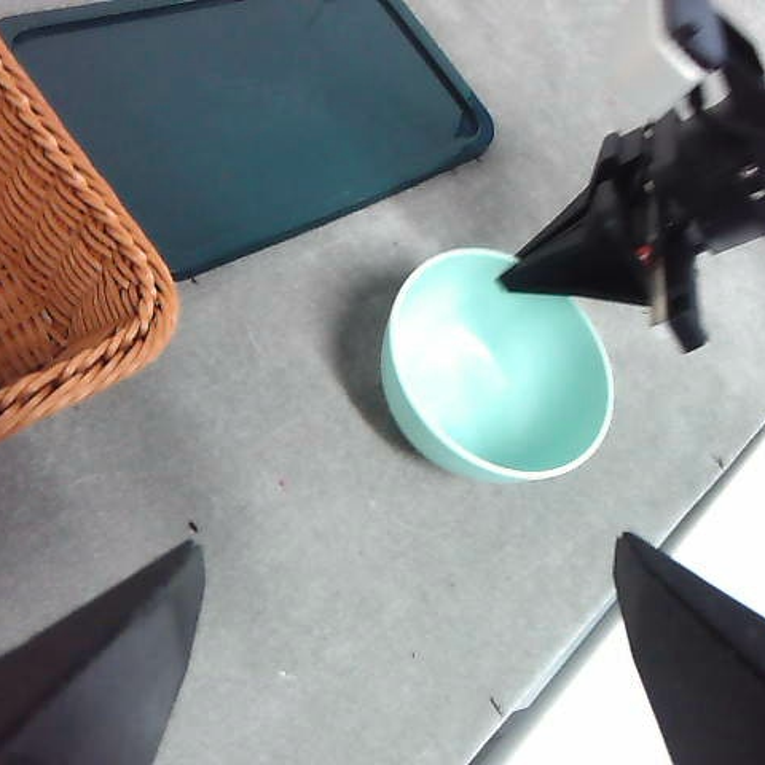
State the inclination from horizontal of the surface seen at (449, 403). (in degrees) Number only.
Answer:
2
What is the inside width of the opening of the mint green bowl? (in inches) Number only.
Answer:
4.4
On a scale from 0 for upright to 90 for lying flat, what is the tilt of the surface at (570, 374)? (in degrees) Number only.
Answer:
21
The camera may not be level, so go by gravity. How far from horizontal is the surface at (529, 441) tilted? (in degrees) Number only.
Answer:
55
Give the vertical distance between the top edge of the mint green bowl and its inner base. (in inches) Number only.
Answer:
2.2
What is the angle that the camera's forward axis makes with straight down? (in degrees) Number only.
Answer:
33
